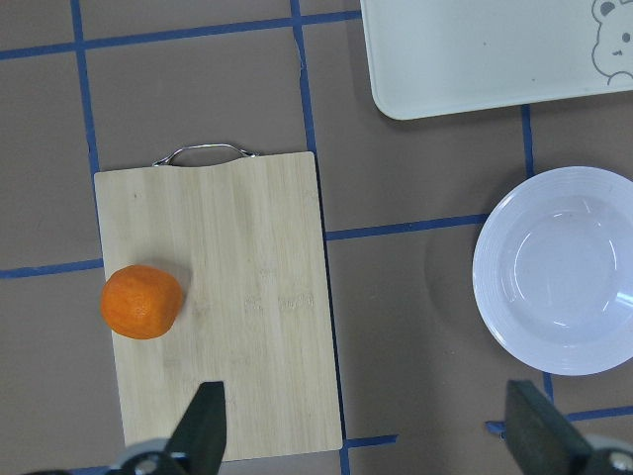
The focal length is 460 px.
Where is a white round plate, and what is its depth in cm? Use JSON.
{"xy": [552, 264], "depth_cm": 50.8}
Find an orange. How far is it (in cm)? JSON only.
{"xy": [141, 296], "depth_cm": 43.9}
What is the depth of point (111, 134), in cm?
50.9
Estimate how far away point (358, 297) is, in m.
0.516
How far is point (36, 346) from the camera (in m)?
0.521
